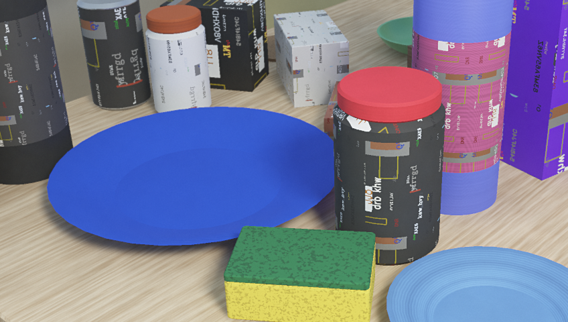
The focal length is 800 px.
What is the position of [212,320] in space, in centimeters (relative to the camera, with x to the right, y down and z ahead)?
(-5.0, 11.1, 56.1)

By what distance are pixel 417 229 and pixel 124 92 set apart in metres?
0.419

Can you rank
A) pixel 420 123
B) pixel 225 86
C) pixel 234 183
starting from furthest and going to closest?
1. pixel 225 86
2. pixel 234 183
3. pixel 420 123

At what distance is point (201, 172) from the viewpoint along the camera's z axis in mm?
749

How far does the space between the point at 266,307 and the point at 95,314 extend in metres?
0.125

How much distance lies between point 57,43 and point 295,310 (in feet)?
2.330

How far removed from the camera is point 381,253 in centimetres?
59.9

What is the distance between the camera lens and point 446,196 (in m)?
0.664

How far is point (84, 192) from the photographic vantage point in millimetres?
707

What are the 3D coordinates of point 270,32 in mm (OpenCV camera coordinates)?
(-18, -178, 1119)

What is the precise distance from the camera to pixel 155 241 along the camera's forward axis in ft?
2.010

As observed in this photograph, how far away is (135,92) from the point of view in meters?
0.892

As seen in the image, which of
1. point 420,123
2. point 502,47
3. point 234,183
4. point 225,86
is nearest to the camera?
point 420,123

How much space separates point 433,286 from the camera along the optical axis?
0.569 metres

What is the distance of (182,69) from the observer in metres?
0.840

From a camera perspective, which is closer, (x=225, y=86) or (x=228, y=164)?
(x=228, y=164)

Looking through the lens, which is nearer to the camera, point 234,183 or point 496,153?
point 496,153

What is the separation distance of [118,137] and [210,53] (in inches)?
7.23

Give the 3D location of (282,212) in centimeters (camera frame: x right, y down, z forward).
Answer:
(-0.1, 4.2, 65.5)

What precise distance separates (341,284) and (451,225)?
0.163 meters

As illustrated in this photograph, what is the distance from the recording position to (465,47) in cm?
60.3

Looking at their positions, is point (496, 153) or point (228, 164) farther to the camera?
point (228, 164)

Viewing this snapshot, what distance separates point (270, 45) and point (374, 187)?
518mm
